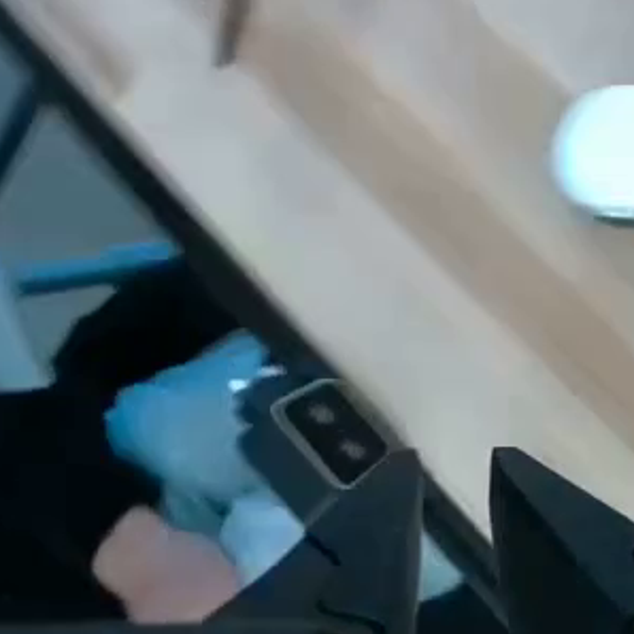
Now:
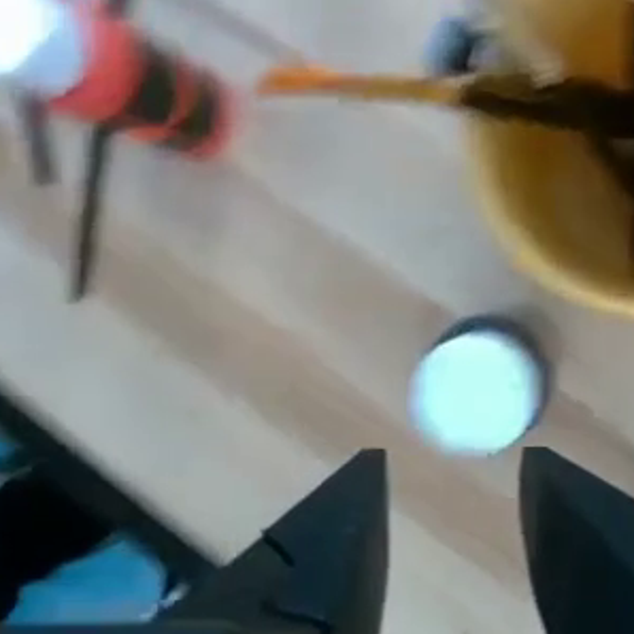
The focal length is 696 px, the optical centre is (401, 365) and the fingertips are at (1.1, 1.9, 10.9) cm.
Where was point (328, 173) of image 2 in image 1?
out of view
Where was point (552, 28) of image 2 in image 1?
out of view
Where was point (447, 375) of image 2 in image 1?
[600, 113]
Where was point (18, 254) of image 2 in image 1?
[170, 8]
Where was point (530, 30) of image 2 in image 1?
out of view
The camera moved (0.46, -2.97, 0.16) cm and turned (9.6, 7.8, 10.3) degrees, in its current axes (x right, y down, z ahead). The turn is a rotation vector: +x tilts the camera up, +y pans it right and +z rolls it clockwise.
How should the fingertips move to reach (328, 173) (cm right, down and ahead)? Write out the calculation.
In image 1: out of view, so can't triangulate
Depth by eye: about 25.4 cm
Right of the camera = (x - centre x) * depth / focal length = (328 - 401) * 25.4 / 696 = -2.7 cm
Down from the camera = (y - centre y) * depth / focal length = (173 - 365) * 25.4 / 696 = -7.0 cm
From the fingertips = (right, down, depth) - fingertips = (-2.7, -7.0, 25.4) - (1.1, 1.9, 10.9) = (-3.8, -8.9, 14.5) cm
Between the fingers? no
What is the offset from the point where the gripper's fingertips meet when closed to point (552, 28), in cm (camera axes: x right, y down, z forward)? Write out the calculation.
In image 1: out of view, so can't triangulate
Depth by eye: about 14.0 cm
Right of the camera = (x - centre x) * depth / focal length = (552 - 401) * 14.0 / 696 = 3.0 cm
Down from the camera = (y - centre y) * depth / focal length = (28 - 365) * 14.0 / 696 = -6.8 cm
From the fingertips = (right, down, depth) - fingertips = (3.0, -6.8, 14.0) - (1.1, 1.9, 10.9) = (1.9, -8.7, 3.1) cm
Between the fingers? no
